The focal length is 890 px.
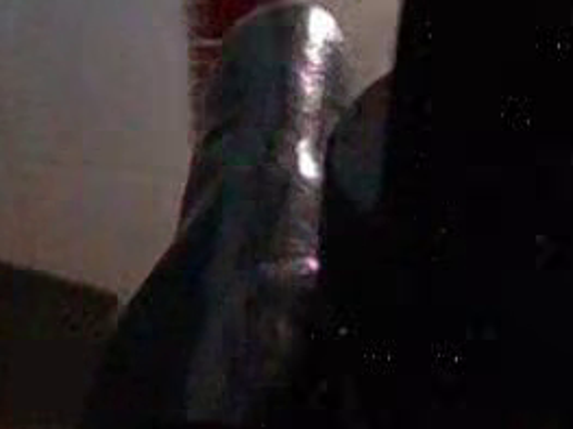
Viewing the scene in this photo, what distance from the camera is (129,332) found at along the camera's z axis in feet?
0.227

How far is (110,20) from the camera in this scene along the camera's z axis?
679 mm

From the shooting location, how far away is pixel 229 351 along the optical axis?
0.062 metres

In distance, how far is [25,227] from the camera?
0.884 meters

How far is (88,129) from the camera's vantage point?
2.528 ft

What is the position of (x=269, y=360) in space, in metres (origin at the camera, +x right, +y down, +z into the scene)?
(-0.001, 0.010, 0.062)

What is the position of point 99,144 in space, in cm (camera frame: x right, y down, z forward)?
(-15.9, -6.2, 78.2)

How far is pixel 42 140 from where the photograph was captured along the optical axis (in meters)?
0.791

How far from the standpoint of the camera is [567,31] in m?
0.058

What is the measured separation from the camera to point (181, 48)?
68.3 cm

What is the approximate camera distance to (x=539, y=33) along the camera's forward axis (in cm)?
5.8
